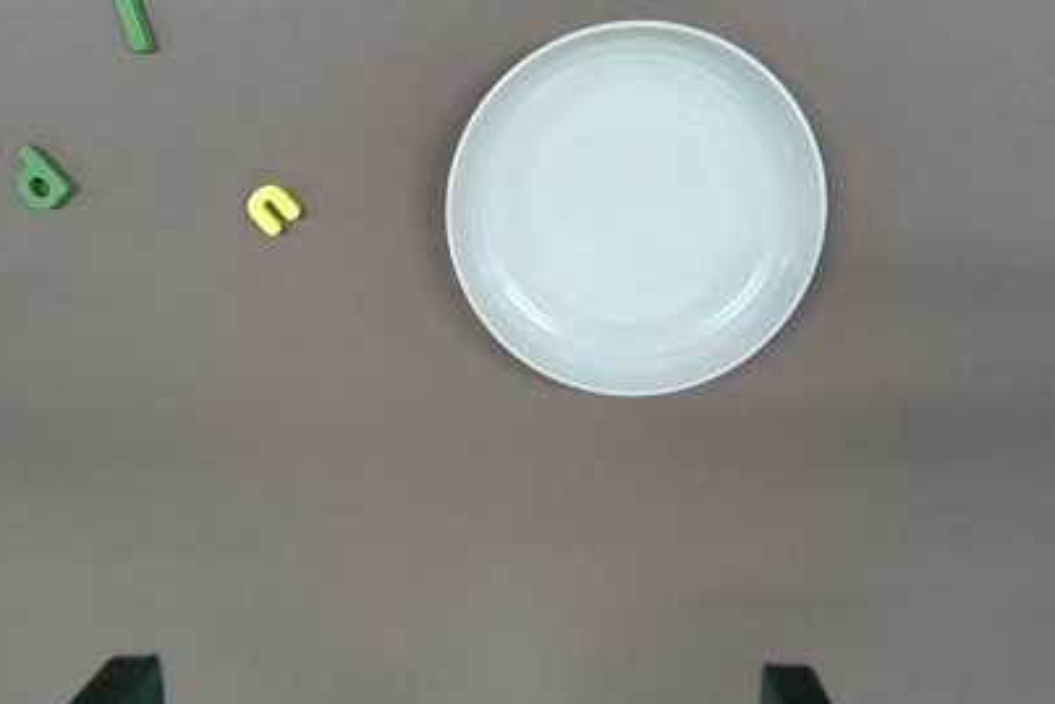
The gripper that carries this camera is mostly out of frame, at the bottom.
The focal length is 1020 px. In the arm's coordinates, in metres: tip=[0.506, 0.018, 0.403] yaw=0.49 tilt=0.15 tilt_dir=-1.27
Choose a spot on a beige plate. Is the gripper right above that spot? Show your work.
Beige plate: pixel (637, 210)
Going straight down, the gripper lands at: (531, 236)
Offset right in the image ≈ 0.058 m
Offset up in the image ≈ 0.013 m
Image right, in the arm's axes = (cos(yaw), sin(yaw)) = (cos(0.49), sin(0.49)) = (0.882, 0.471)
Image up, in the arm's axes = (-sin(yaw), cos(yaw)) = (-0.471, 0.882)
Move = offset right × image right + offset up × image up = 0.058 × (0.882, 0.471) + 0.013 × (-0.471, 0.882) = (0.045, 0.039) m
New position = tip + move = (0.506, 0.018) + (0.045, 0.039) = (0.551, 0.057) m
Distance to move = √(0.045² + 0.039²) = 0.060 m
Lined up (within 0.02 m)? 0.060 ≥ 0.02, so no
